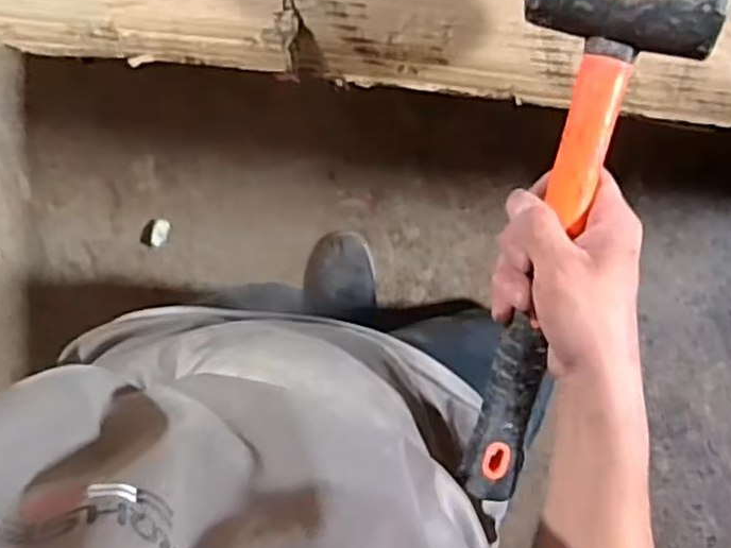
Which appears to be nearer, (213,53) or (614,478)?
(614,478)

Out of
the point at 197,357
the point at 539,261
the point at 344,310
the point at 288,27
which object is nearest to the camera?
the point at 539,261

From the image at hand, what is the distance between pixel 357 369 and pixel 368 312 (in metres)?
0.854

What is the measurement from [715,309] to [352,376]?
112.4 centimetres

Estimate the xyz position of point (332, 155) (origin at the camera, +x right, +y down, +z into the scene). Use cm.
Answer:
(-5.6, -20.7, 139.9)

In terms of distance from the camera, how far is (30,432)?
26.0 centimetres

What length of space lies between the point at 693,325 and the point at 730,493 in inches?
14.07

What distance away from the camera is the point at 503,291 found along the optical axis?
446 mm

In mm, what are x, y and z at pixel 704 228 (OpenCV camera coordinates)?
(624, -79, 1368)

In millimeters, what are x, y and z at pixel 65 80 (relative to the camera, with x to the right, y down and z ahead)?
(-520, -332, 1402)

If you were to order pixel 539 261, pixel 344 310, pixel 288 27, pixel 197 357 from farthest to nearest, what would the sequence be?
pixel 344 310 → pixel 288 27 → pixel 197 357 → pixel 539 261

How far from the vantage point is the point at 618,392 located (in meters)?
0.419

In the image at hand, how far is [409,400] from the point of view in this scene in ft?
1.709

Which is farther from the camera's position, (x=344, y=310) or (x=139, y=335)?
(x=344, y=310)

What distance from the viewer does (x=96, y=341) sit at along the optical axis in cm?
55.1

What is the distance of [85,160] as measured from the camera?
143.4 centimetres

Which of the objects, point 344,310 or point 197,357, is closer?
point 197,357

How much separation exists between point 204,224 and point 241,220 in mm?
71

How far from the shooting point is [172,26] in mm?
554

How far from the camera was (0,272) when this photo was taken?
146.4 centimetres

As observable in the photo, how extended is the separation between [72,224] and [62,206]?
0.120 feet

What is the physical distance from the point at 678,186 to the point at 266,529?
1.297 m

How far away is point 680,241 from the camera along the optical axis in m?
1.363
